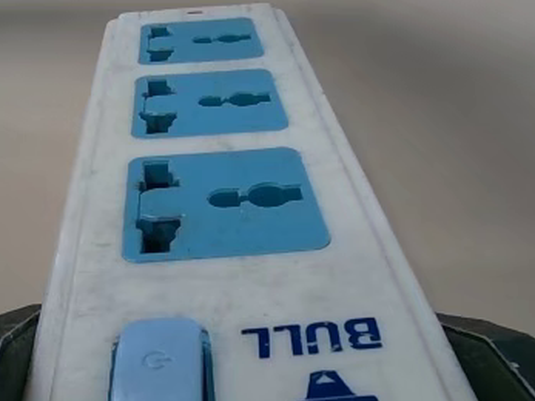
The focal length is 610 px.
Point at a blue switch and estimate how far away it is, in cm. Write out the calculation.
Position in the image: (154, 381)
Endpoints: (110, 385), (213, 385)
Span in pixels = 213 - 110 = 103 px
Physical span: about 1.2 cm
Distance = focal length * physical span / span in pixels = 610 * 1.2 / 103 = 7.1 cm
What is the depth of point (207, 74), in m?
0.145
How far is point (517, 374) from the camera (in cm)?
6.9
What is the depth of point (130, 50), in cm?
16.1
